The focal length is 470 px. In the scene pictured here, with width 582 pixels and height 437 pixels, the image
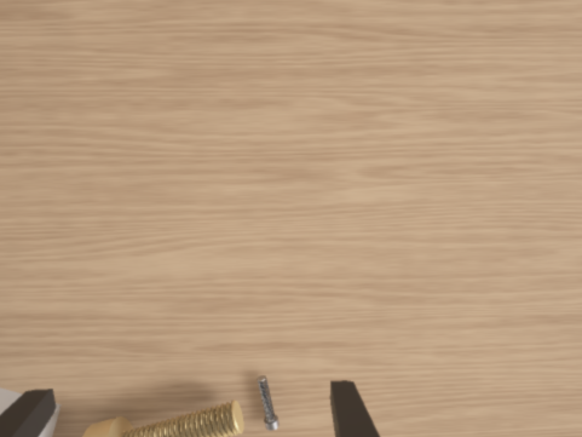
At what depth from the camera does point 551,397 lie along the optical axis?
0.309m

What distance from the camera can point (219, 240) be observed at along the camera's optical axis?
276 millimetres

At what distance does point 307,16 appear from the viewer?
0.246 metres

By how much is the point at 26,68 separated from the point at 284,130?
13.9 cm

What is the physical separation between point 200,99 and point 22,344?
184 mm

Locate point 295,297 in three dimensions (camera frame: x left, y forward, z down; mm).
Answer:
(-3, 286, 47)

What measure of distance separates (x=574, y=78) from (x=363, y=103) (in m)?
0.116

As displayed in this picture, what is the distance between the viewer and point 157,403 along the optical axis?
0.991 feet

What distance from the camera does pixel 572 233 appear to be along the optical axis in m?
0.280

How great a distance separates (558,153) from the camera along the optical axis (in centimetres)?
26.8

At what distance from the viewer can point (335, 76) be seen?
0.254 m

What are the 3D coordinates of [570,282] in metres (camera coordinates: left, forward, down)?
(-0.171, 0.288, 0.039)

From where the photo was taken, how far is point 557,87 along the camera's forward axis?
0.847ft

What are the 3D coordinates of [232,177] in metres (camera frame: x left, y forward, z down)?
(0.033, 0.266, -0.023)

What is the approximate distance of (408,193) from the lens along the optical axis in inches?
10.68
